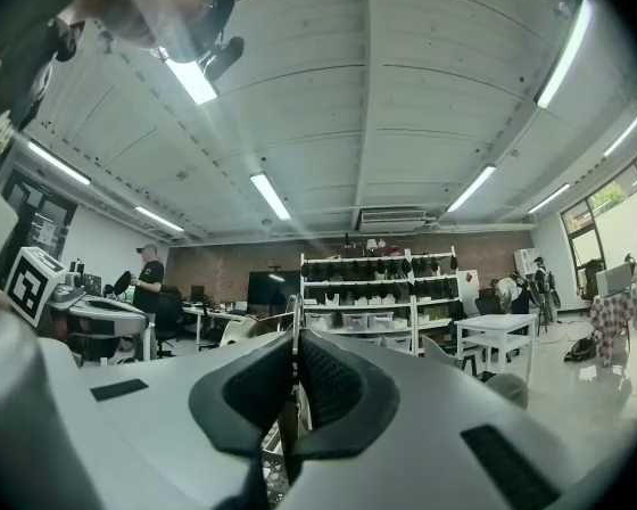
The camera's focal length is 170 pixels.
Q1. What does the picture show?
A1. A wide-angle view past a gripper's dark fingertips into a bright room with desks, shelves and people.

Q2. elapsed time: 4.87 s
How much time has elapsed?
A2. 4.87 s

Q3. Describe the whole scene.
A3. A fisheye camera looks over a pale gripper with black fingertips into a large room with a white ceiling and strip lights. White shelves filled with items stand near a brown back wall, with desks and tables on either side. A person in a dark top and cap stands on the left, and there are windows on the right.

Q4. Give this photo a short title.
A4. Gripper view of a busy workshop

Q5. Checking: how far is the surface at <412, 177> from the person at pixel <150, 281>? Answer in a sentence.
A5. The surface at <412, 177> and the person at pixel <150, 281> are 391 cm apart.

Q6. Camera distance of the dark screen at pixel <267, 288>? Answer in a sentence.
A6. Along the camera's viewing axis, the dark screen at pixel <267, 288> is 349 cm out.

